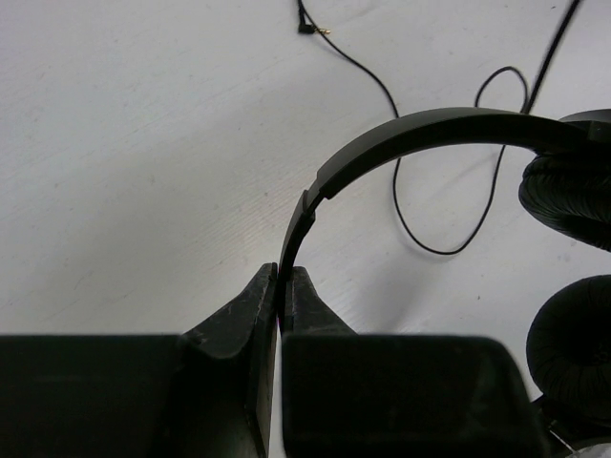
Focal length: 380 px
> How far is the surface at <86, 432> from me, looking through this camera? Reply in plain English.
Approximately 2.9 cm.
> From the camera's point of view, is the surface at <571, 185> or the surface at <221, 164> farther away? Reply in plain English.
It's the surface at <221, 164>.
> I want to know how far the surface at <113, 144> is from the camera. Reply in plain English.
28.9 cm or so.
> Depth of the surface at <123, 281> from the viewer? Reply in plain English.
Roughly 27.7 cm.
